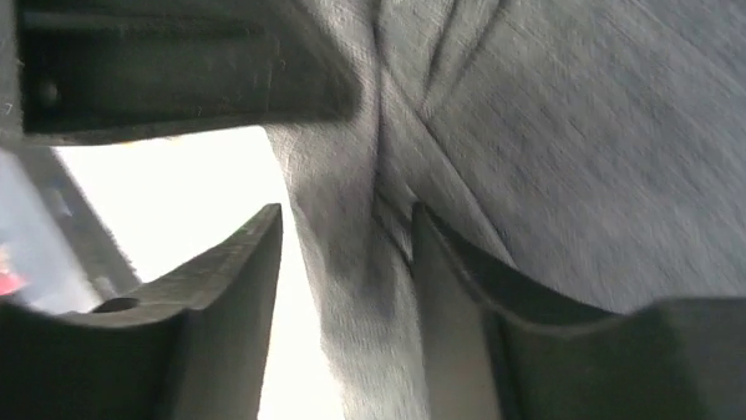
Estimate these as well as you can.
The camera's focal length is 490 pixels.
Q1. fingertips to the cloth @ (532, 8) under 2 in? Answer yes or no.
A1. no

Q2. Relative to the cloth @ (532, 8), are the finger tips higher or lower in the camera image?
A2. lower

